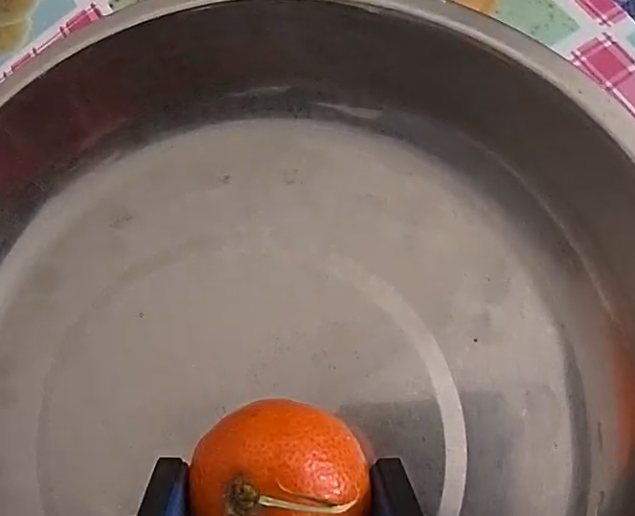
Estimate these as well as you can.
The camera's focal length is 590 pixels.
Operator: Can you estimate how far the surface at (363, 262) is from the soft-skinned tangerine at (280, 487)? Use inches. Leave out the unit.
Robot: 2.5
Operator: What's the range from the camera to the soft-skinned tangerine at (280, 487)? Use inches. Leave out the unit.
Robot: 3.8
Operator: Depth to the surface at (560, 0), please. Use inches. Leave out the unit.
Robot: 6.2
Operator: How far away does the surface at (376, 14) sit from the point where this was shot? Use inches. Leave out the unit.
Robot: 5.1
